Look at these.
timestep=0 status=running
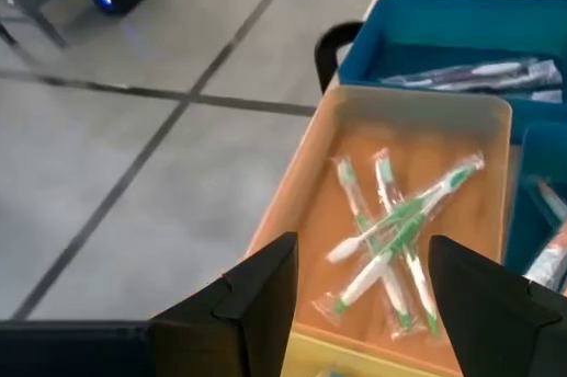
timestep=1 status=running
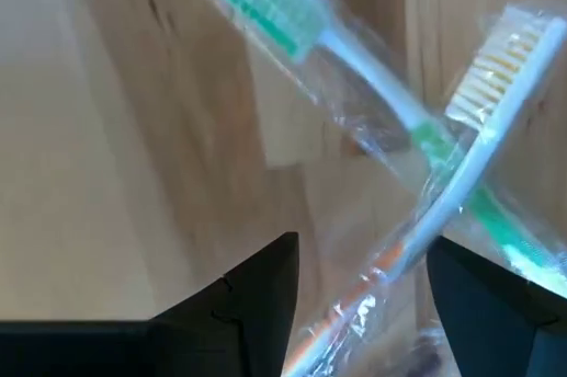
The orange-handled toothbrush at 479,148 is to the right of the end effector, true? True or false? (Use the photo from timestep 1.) True.
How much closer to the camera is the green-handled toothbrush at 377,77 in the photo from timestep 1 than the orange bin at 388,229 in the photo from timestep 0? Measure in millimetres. 230
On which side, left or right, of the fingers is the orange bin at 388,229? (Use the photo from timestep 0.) right
